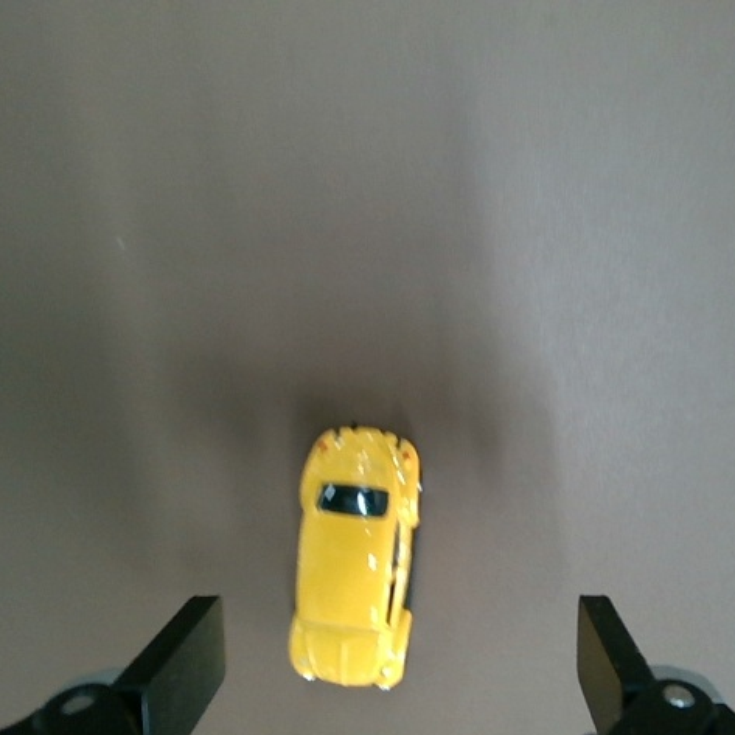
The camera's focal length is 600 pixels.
Input: Would the car located at [355, 561] go between two walls 1.1 inches apart?
Output: nope
